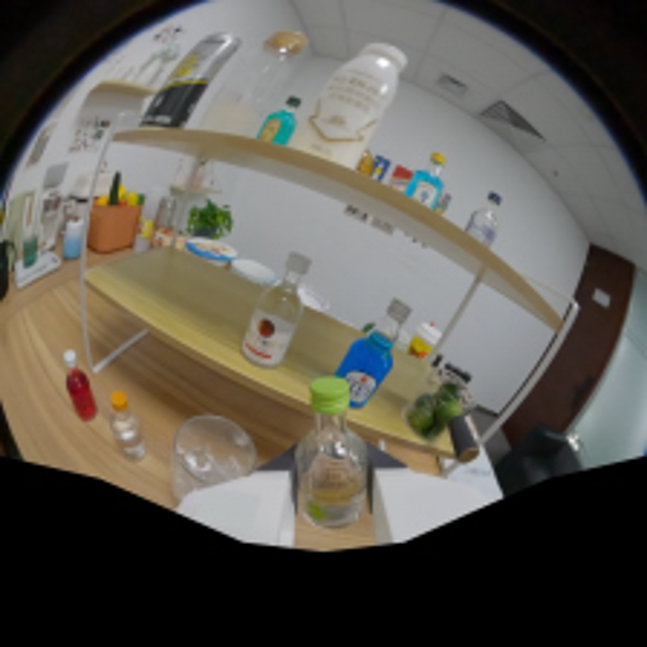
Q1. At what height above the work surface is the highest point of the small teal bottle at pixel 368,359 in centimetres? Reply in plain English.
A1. It reaches 25.2cm.

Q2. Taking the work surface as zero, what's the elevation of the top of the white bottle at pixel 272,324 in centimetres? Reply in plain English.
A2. It reaches 25.1cm.

